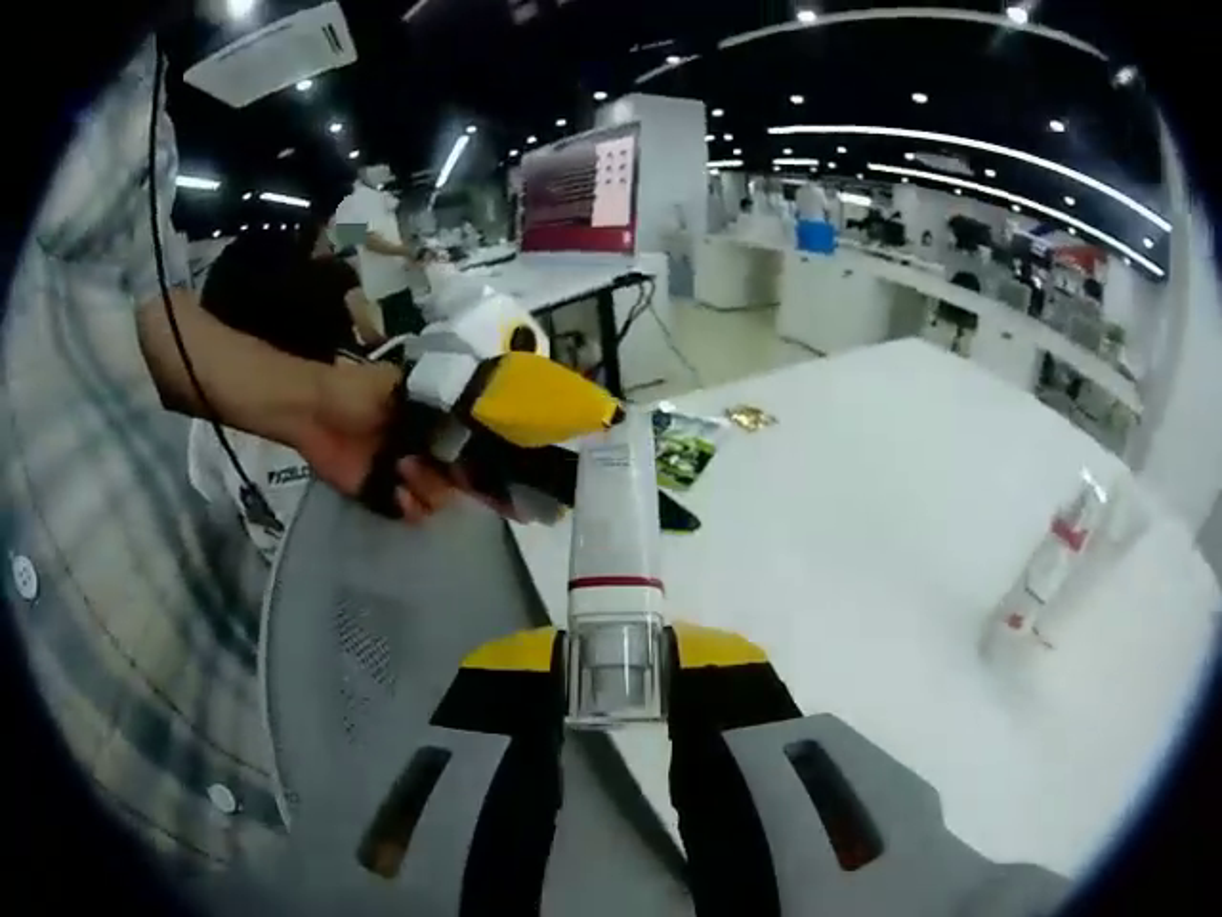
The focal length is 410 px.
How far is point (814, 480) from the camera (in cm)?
42.1
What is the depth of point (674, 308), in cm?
370.0
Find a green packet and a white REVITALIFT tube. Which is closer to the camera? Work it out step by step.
Green packet: pixel (684, 438), depth ≈ 50.2 cm
White REVITALIFT tube: pixel (617, 679), depth ≈ 9.3 cm
Comparison: 9.3 < 50.2
Closer: white REVITALIFT tube
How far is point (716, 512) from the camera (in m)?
0.392
